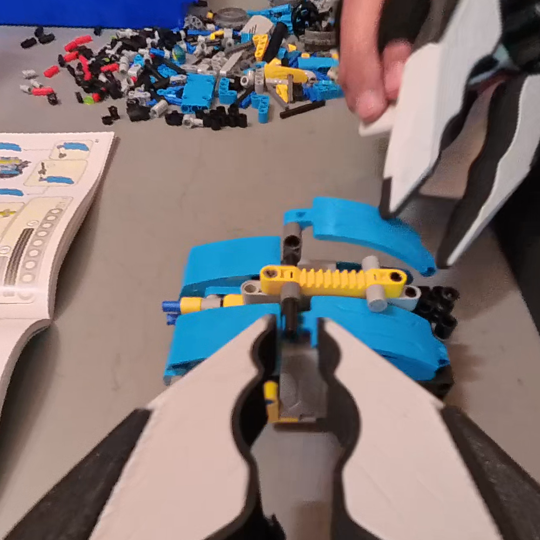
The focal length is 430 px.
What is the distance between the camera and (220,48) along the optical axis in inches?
19.20

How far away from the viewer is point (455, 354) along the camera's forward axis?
0.710ft

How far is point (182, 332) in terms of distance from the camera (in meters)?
0.166

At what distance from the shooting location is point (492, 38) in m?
0.199

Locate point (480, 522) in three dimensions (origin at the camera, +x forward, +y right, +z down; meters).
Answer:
(0.060, 0.034, 0.041)

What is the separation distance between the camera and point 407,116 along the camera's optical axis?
7.37 inches

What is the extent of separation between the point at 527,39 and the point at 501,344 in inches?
5.63

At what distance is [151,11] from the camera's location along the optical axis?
0.518 meters

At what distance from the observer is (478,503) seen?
6.4 centimetres

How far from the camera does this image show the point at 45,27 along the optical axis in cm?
53.3

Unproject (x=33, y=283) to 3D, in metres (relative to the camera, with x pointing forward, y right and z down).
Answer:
(0.240, -0.121, 0.012)

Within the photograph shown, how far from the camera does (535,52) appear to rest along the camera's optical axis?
0.708 feet

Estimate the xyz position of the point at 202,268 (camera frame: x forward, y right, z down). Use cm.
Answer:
(19.0, -2.7, 0.3)
